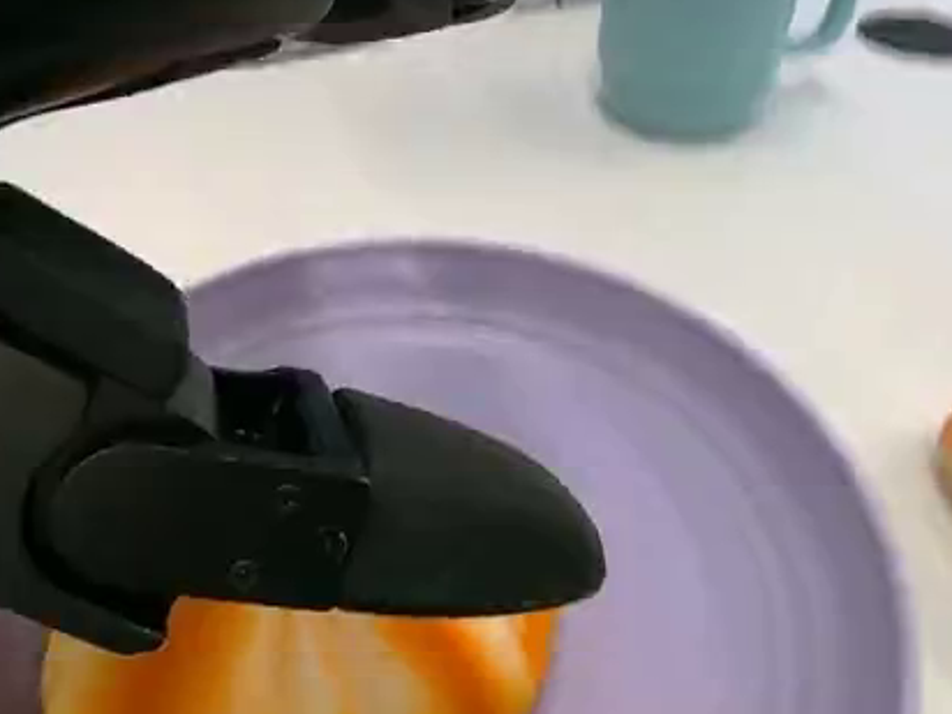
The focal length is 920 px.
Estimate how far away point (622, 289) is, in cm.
25.5
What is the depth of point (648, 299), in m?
0.251
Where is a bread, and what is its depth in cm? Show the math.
Pixel: (294, 708)
Edge pixels: (42, 698), (537, 698)
Size in the image = 537 - 42 = 495 px
Real size ≈ 8.9 cm
Distance from the camera = focal length * real size / size in the image = 920 * 8.9 / 495 = 16.5 cm
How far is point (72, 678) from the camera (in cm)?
15.6
